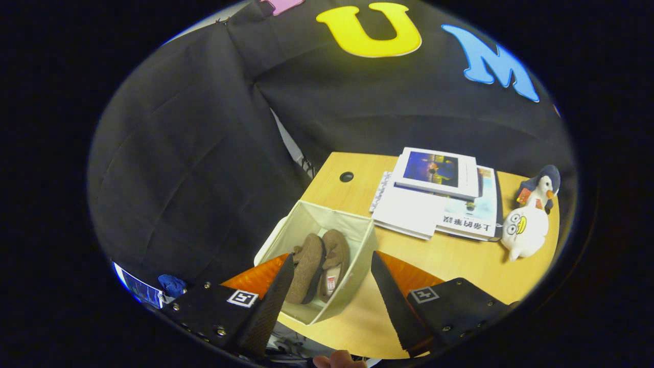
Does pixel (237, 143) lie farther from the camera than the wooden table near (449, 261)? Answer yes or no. yes
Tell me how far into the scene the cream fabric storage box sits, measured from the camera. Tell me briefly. Depth: 405 millimetres.
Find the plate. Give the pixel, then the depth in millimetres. I don't see any plate in this image.
